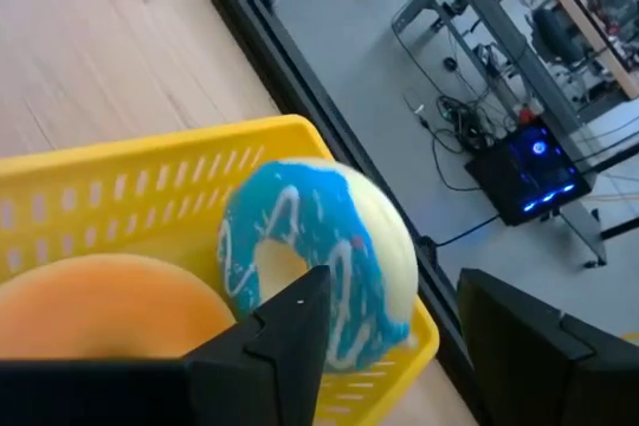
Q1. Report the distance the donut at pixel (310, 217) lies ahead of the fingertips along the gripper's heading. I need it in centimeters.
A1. 2.1 cm

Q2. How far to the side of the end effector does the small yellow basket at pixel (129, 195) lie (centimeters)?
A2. 8.6 cm left

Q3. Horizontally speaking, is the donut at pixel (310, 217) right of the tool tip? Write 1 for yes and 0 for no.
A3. 0

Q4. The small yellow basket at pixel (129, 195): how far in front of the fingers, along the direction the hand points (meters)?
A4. 0.025 m

